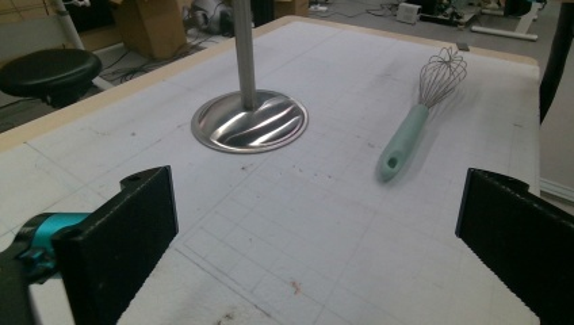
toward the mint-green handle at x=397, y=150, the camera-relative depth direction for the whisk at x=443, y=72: closer
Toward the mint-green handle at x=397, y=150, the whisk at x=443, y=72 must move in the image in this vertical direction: down.
